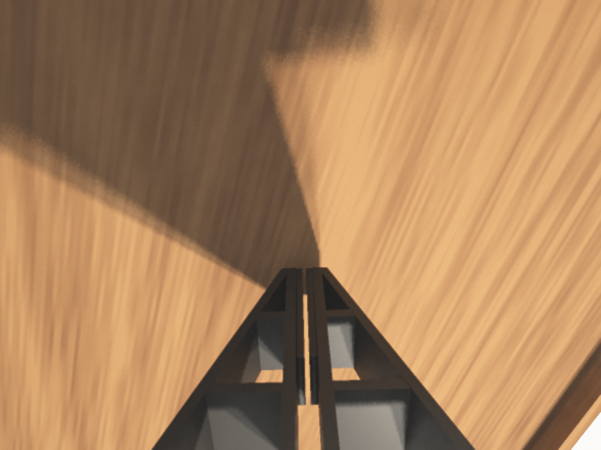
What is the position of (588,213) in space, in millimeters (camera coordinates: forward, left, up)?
(113, -72, 3)

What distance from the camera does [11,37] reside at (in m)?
0.091

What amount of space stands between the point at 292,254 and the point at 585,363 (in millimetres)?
95

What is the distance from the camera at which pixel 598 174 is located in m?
0.109

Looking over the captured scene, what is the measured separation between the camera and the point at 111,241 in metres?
0.112

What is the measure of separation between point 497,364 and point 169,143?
0.110m

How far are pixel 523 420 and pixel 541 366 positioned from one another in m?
0.023

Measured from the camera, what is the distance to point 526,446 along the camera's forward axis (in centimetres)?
15.1

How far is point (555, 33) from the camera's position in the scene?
95 mm

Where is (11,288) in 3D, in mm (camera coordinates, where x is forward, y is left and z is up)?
(117, 74, -16)

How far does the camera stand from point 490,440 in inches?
5.85

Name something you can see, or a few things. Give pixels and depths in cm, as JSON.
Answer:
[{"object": "tray", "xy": [303, 172], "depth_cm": 10.6}]

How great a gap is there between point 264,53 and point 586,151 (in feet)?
0.254

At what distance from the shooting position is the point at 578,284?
0.123 m

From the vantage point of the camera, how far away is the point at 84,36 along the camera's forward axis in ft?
0.300
